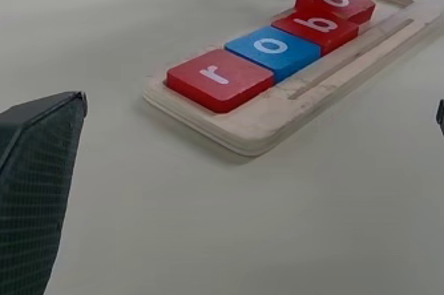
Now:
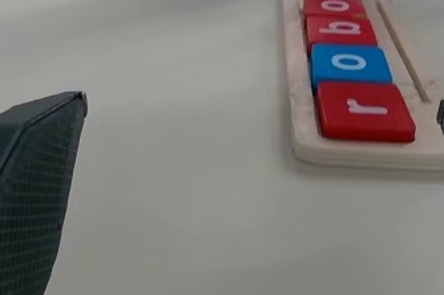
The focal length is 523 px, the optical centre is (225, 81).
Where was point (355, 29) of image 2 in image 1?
moved
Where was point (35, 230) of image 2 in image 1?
on the gripper
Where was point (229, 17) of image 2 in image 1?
[244, 14]
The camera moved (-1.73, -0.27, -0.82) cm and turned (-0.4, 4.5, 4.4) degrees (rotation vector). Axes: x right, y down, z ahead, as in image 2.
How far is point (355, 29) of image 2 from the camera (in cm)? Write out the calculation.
Same point in image 1: it moved, so can't triangulate
Depth by eye ≈ 24.5 cm
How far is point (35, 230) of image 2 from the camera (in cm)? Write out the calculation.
Same point in image 1: it moves with the camera, so can't triangulate
Depth by eye ≈ 7.5 cm
